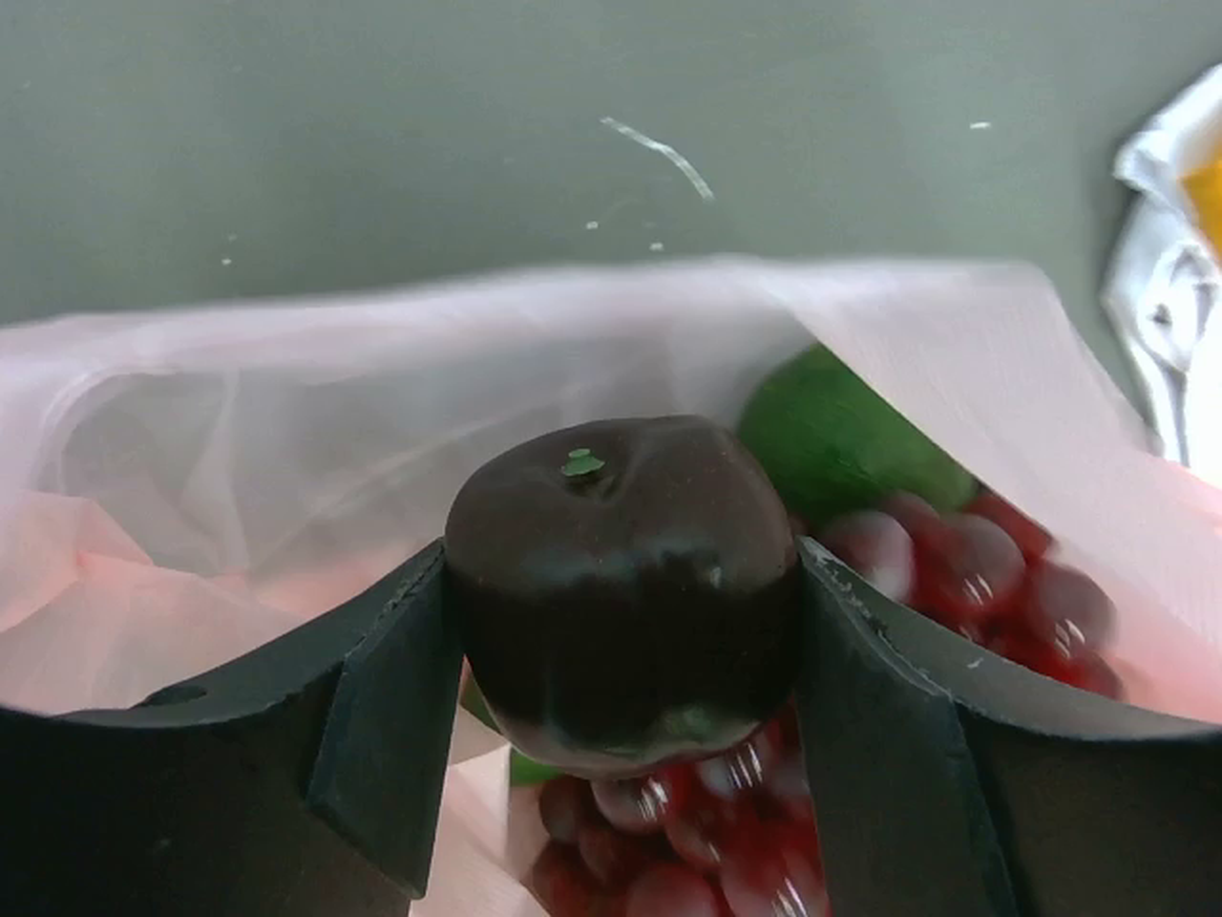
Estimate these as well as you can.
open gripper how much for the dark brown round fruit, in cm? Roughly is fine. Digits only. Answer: 6
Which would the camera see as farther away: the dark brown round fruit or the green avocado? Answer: green avocado
